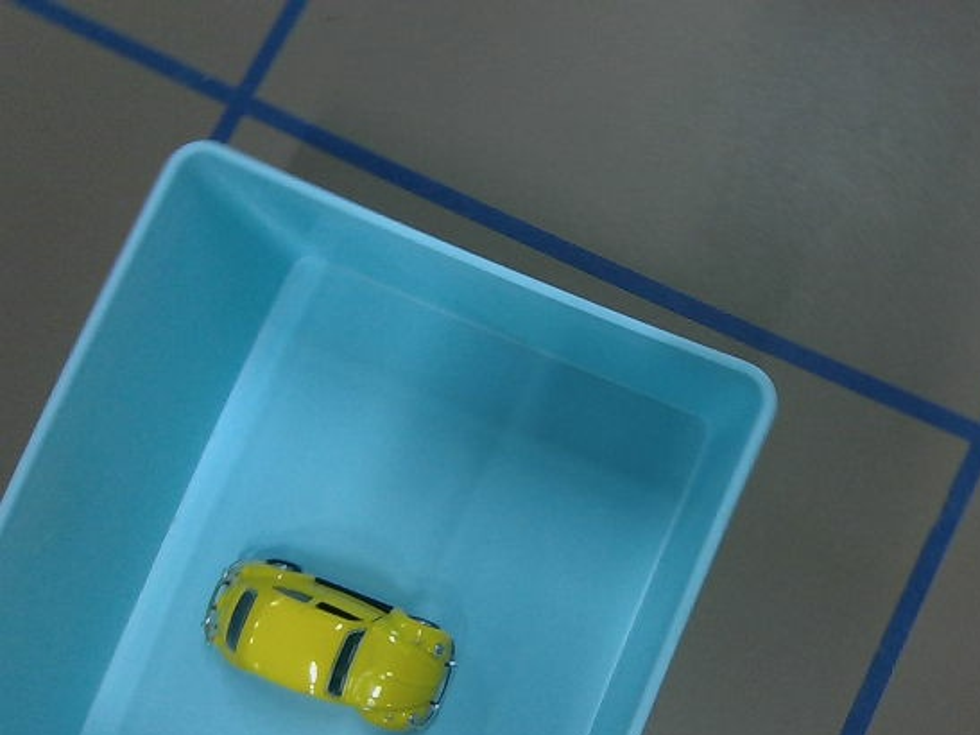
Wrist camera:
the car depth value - 35.2 cm
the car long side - 11.3 cm
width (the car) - 4.9 cm
